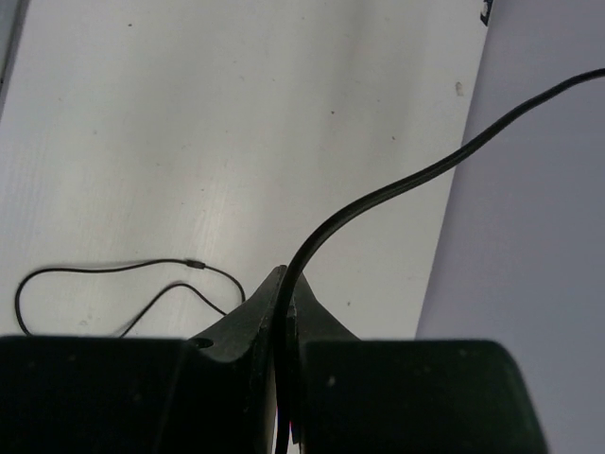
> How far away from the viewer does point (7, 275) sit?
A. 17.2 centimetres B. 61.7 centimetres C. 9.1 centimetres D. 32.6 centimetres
D
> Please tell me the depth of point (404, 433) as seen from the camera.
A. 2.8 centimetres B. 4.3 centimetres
A
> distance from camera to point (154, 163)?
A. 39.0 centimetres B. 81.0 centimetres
A
